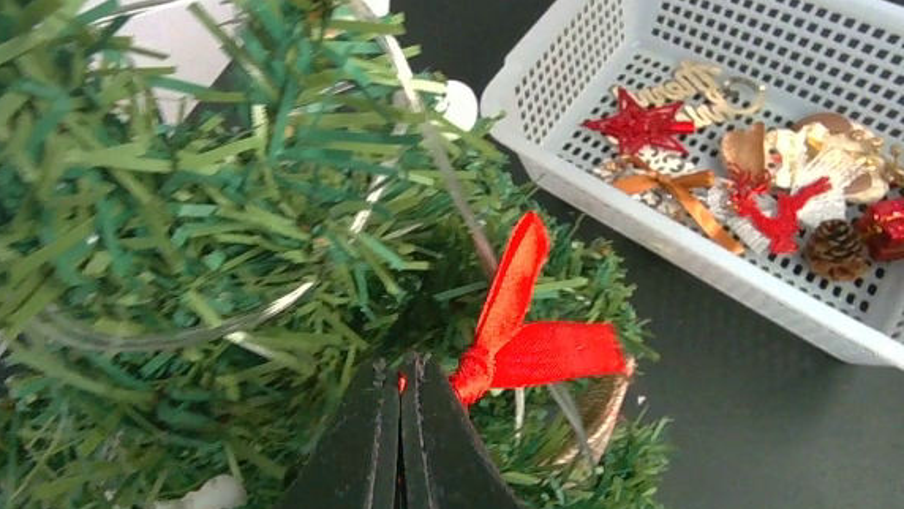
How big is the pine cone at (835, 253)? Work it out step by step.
True size ≈ 4.7 cm
Edges: (821, 223), (849, 280)
Apparent size = sqrt((849 - 821)^2 + (280 - 223)^2) = 64 px
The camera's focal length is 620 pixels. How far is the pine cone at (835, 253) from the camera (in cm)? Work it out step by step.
Depth = focal length * true size / apparent size = 620 * 4.7 / 64 = 45.5 cm
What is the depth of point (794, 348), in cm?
44.2
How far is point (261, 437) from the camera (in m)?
0.114
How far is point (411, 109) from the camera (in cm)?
10.7
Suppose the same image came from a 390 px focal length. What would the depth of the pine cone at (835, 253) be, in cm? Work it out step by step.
Depth = focal length * true size / apparent size = 390 * 4.7 / 64 = 28.6 cm
